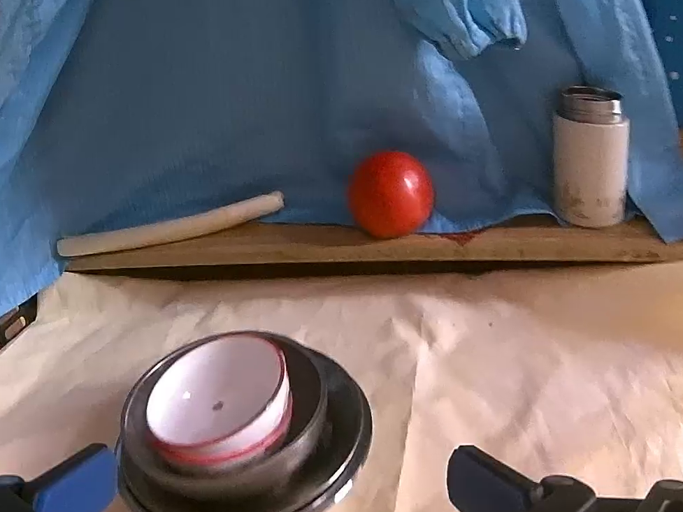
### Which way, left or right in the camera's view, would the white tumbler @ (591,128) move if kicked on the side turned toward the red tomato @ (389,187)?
right

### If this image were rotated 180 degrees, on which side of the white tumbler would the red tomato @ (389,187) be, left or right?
right

